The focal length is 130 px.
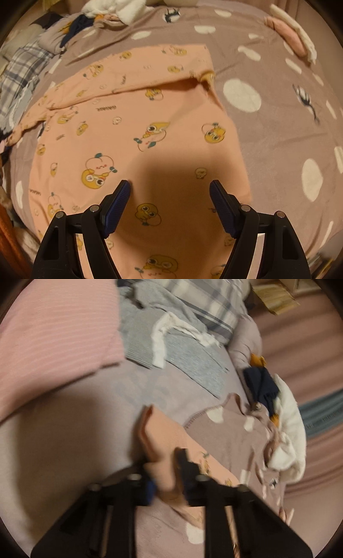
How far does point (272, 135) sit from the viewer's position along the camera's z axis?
143 mm

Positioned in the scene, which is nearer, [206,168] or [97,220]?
[97,220]

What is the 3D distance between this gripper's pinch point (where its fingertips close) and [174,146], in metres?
0.038

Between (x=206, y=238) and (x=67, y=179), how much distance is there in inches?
7.14

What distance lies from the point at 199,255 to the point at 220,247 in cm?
2.3

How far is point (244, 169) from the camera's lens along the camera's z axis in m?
0.123

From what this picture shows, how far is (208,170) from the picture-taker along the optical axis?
0.424ft

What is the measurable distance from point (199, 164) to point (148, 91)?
12.3cm

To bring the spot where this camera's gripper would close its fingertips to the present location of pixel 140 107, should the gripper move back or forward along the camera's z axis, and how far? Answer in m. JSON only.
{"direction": "forward", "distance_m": 0.038}

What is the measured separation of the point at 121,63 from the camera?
0.208 m

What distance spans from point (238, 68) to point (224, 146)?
18.0 cm

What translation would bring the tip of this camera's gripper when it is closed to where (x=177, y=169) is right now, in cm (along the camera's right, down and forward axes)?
(0.6, -1.4, 0.2)

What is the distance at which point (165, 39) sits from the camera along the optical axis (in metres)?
0.263

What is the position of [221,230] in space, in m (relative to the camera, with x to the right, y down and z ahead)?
(0.050, 0.082, 0.104)

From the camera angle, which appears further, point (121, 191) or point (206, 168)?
point (206, 168)

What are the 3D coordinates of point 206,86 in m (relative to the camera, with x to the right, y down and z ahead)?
(0.047, -0.080, 0.158)

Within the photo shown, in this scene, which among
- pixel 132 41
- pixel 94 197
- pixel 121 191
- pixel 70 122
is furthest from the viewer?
pixel 132 41

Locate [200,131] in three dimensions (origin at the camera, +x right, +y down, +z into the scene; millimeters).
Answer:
(32, -17, 139)

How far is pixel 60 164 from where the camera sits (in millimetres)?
143

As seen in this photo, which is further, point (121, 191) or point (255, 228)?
point (121, 191)

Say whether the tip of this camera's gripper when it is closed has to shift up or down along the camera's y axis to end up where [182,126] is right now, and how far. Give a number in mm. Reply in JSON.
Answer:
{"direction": "up", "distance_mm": 59}

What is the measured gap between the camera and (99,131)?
0.512 feet

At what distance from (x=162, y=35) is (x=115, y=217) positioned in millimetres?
421

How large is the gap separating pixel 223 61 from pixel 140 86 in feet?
0.573

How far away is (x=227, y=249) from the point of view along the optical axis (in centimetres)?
9.5

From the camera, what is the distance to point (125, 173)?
13.4cm

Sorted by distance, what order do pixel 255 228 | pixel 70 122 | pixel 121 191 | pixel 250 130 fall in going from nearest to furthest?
pixel 255 228
pixel 121 191
pixel 250 130
pixel 70 122
